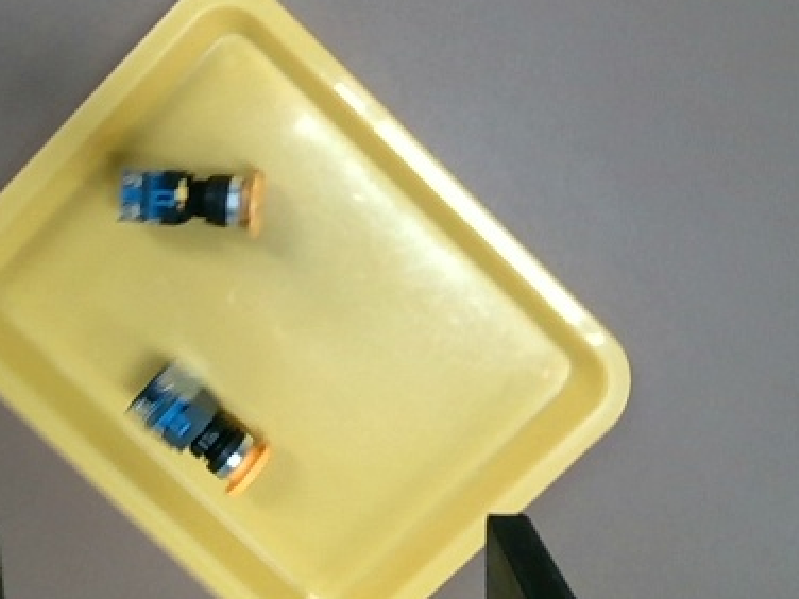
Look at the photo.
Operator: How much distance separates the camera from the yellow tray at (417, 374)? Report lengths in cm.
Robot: 48.1 cm
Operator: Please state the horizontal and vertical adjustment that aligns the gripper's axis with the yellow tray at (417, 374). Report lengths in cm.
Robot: right: 8.4 cm / down: 6.1 cm
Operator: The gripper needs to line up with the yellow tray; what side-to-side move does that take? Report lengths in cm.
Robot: right: 8.4 cm
